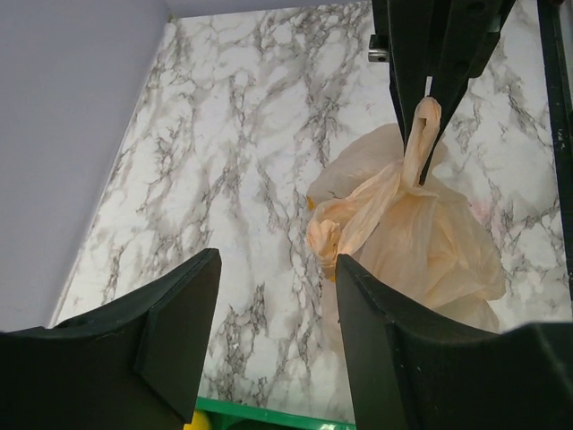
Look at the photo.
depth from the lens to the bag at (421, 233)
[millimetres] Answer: About 246 mm.
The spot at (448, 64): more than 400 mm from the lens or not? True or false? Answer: False.
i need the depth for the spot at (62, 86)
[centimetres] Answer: About 54.5 cm.
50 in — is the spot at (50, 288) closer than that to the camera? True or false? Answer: True.
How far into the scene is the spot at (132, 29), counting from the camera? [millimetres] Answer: About 684 mm.
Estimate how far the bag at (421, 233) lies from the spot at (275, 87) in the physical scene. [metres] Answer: About 0.472 m.
